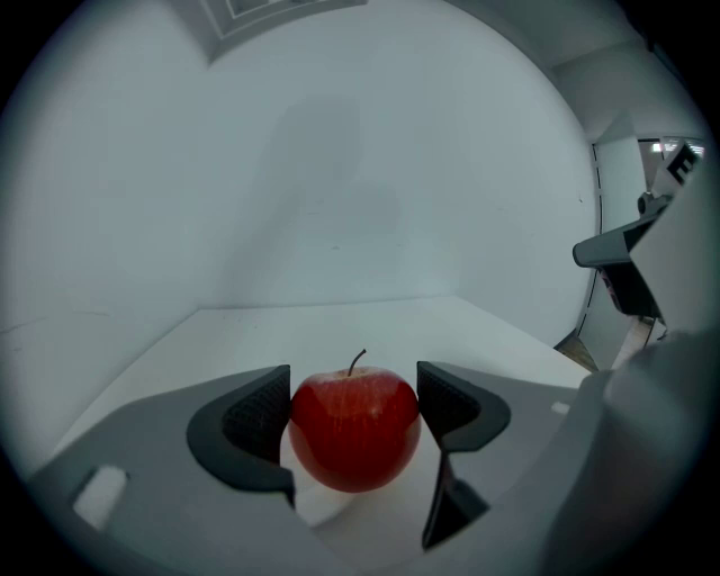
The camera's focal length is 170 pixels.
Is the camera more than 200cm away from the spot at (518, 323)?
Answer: No.
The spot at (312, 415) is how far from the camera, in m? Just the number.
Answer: 0.062
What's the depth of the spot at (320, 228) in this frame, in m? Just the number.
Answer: 0.407
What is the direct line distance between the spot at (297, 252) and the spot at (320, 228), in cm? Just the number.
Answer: 8.3
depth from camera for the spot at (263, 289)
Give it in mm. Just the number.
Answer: 417
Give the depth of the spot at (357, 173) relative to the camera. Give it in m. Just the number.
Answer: 0.385
